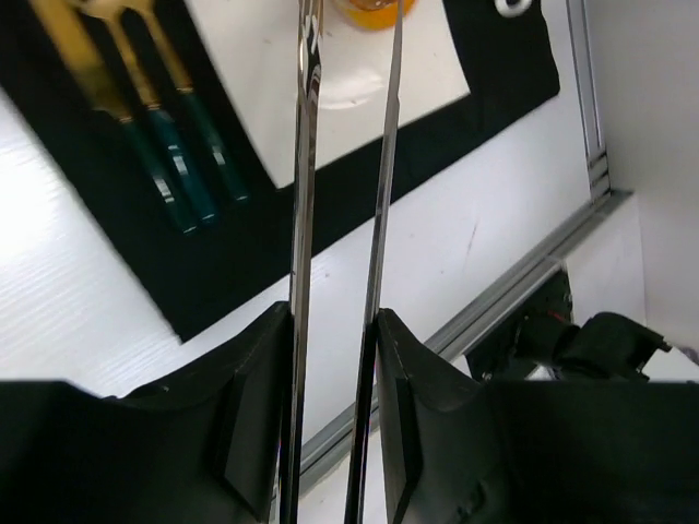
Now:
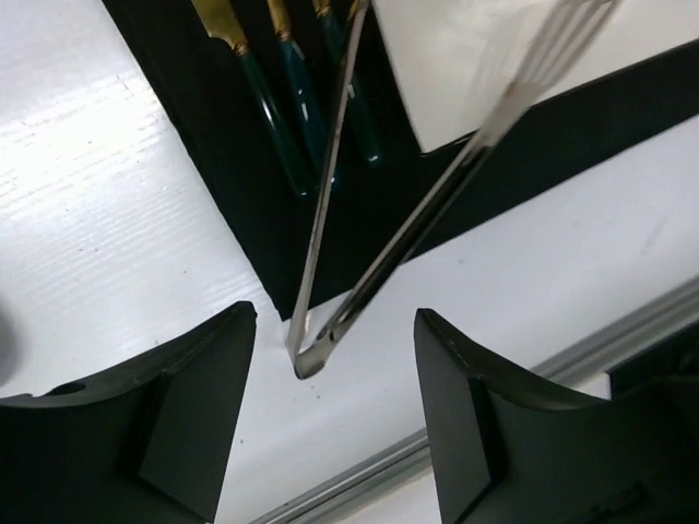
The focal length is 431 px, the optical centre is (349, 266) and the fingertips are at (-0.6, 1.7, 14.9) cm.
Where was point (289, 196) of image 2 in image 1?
[177, 232]
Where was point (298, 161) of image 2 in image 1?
[181, 203]
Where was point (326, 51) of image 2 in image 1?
[190, 118]
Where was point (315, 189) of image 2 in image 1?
[198, 224]
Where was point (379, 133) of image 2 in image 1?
[242, 178]
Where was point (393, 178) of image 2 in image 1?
[260, 212]
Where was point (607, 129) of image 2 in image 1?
[415, 162]
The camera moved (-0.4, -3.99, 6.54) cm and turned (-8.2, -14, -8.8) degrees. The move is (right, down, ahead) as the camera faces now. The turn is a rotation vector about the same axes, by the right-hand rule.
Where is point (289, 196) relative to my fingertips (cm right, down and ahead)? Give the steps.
Same point in image 1: (177, 232)
Lens distortion: small
With the camera's turn undone = (177, 232) rotated by (8.2, 14, 8.8) degrees = (299, 156)
Parallax in y = 156 - 196 = -40 px
Pixels from centre = 156 - 266 = -110 px
Depth = (focal length · move down - pixels from centre · move ahead) / parallax = (431 · (-3.99) - (-110) · 6.54) / (-40) = (-1719.69 - (-719.4)) / (-40) = -1000.29 / (-40) = 25.0 cm
Right of the camera = (x - centre x) · depth / focal length = (289 - 349) · 25.0 / 431 = -3.5 cm
Down from the camera = (y - centre y) · depth / focal length = (196 - 266) · 25.0 / 431 = -4.1 cm
Offset = (right, down, depth) - fingertips = (-3.5, -4.1, 25.0) - (-0.6, 1.7, 14.9) = (-2.9, -5.8, 10.1) cm
Would the fingertips close on that exact spot? no
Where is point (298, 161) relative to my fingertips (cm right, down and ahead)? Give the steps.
Same point in image 1: (181, 203)
Lens distortion: small
With the camera's turn undone = (181, 203) rotated by (8.2, 14, 8.8) degrees = (306, 127)
Parallax in y = 127 - 161 = -34 px
Pixels from centre = 127 - 266 = -139 px
Depth = (focal length · move down - pixels from centre · move ahead) / parallax = (431 · (-3.99) - (-139) · 6.54) / (-34) = (-1719.69 - (-909.06)) / (-34) = -810.63 / (-34) = 23.8 cm
Right of the camera = (x - centre x) · depth / focal length = (298 - 349) · 23.8 / 431 = -2.8 cm
Down from the camera = (y - centre y) · depth / focal length = (161 - 266) · 23.8 / 431 = -5.8 cm
Offset = (right, down, depth) - fingertips = (-2.8, -5.8, 23.8) - (-0.6, 1.7, 14.9) = (-2.2, -7.5, 8.9) cm
Would the fingertips close on that exact spot? no
